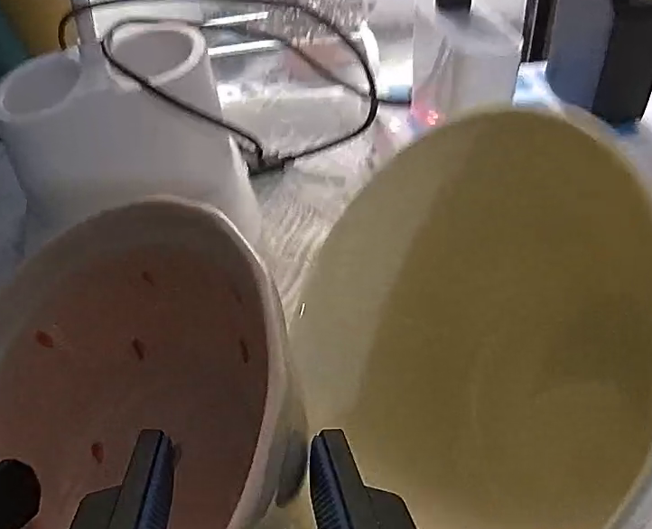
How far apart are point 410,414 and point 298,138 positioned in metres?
0.153

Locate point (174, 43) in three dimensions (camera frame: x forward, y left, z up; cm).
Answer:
(20.8, 5.9, 9.1)

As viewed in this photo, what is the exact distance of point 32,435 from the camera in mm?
151

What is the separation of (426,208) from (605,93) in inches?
5.26

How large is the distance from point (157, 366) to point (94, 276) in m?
0.035

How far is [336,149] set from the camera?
263mm

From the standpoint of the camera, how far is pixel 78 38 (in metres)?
0.209

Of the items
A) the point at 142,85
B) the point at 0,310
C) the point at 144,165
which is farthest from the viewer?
the point at 144,165

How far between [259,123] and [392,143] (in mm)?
73

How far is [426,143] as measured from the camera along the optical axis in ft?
0.492

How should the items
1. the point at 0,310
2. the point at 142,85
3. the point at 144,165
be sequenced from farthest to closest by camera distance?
the point at 144,165 → the point at 142,85 → the point at 0,310

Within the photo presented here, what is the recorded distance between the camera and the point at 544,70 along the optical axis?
26.0 cm

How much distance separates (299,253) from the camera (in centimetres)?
22.5

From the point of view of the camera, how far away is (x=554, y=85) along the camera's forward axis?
0.825 ft

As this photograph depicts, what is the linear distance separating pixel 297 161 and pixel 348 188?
0.029 meters

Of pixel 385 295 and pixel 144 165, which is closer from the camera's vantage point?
pixel 385 295

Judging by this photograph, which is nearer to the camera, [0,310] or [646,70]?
[0,310]

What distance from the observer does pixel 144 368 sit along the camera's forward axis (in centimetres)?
16.6

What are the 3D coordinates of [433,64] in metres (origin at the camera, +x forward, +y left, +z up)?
(0.202, -0.043, 0.076)

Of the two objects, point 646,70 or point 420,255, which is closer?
point 420,255

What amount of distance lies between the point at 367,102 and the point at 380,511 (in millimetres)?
217

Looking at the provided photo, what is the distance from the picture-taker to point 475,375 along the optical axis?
0.163 m

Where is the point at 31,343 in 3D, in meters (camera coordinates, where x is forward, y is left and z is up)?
(0.154, 0.091, -0.024)
